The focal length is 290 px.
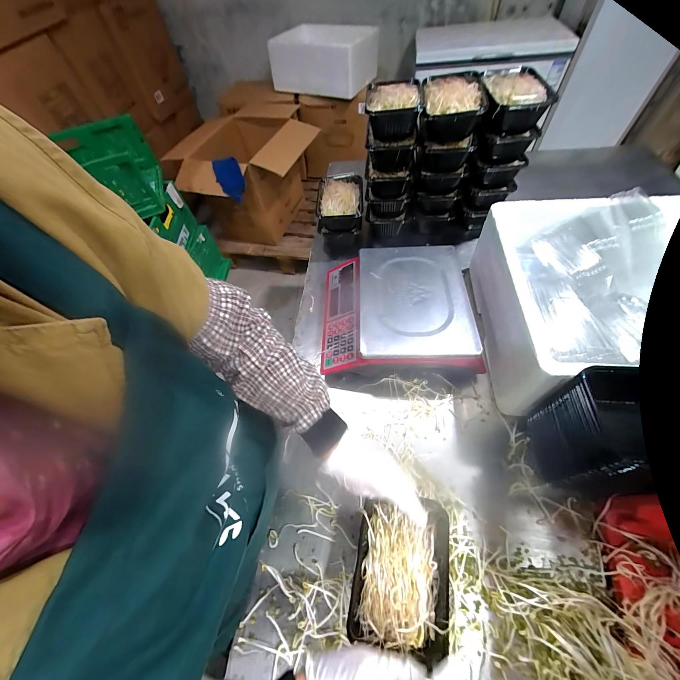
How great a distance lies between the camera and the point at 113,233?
175 millimetres

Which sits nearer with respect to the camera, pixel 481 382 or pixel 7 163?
pixel 7 163

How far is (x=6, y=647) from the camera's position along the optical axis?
118 millimetres

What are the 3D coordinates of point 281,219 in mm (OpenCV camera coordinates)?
(-379, -777, 1845)

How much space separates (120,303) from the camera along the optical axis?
7.27 inches

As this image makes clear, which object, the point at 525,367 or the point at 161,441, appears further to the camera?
the point at 525,367

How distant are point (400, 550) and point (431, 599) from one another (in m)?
0.065

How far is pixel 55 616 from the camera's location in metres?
0.133

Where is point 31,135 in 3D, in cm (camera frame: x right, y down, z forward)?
(-16.6, -11.0, 15.5)

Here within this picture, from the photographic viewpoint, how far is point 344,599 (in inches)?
16.72

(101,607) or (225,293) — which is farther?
(225,293)

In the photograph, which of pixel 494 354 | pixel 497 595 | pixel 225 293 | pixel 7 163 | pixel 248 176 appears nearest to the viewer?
pixel 7 163

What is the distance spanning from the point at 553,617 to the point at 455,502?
17.5 centimetres

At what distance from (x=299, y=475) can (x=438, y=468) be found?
248 mm

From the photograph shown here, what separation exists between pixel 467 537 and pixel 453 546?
26mm

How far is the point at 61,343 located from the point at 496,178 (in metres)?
0.879

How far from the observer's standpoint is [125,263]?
7.40 inches

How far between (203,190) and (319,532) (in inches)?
64.04

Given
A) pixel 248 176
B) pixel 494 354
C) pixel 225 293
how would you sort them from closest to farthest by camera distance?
pixel 225 293 → pixel 494 354 → pixel 248 176

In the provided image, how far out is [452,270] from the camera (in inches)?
24.73

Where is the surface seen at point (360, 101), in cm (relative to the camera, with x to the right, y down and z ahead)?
(12.5, -144.6, 174.5)

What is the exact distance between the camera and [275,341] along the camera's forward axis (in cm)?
38.2

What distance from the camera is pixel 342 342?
1.959 ft
